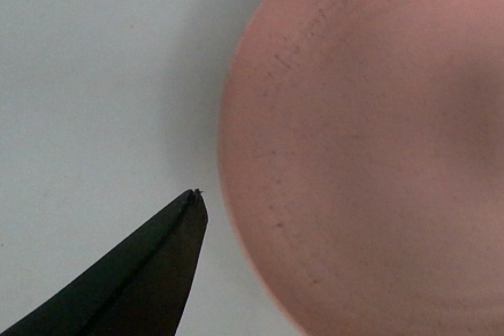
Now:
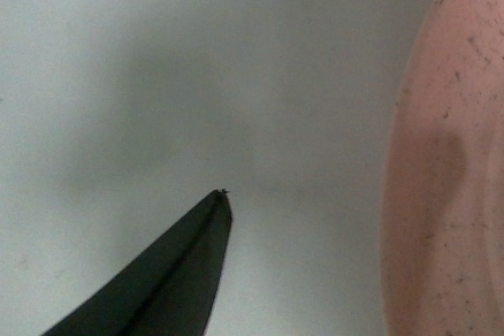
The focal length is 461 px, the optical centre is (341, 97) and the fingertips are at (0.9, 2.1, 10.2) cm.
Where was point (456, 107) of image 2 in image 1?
[269, 91]
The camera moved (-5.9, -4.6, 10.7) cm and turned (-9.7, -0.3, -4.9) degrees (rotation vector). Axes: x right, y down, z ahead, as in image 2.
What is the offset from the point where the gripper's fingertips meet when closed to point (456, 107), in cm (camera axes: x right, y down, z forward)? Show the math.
In image 1: (269, 91)
Lens distortion: small
Without the rotation = (269, 91) rotated by (9.7, 0.3, 4.9) degrees = (274, 6)
Shift in x = 274 − 456 = -182 px
Pixels from centre = 274 − 341 = -67 px
Depth = (focal length × move right − pixels from centre × move ahead) ÷ shift = (461 × (-5.9) − (-67) × 10.7) ÷ (-182) = (-2719.9 − (-716.9)) ÷ (-182) = -2003 ÷ (-182) = 11.0 cm
Right of the camera = (x − centre x) × depth ÷ focal length = (456 − 341) × 11.0 ÷ 461 = 2.7 cm
Down from the camera = (y − centre y) × depth ÷ focal length = (107 − 97) × 11.0 ÷ 461 = 0.2 cm
Offset = (right, down, depth) − fingertips = (2.7, 0.2, 11.0) − (0.9, 2.1, 10.2) = (1.8, -1.9, 0.8) cm
If I closed now, would that point be between the fingertips? no
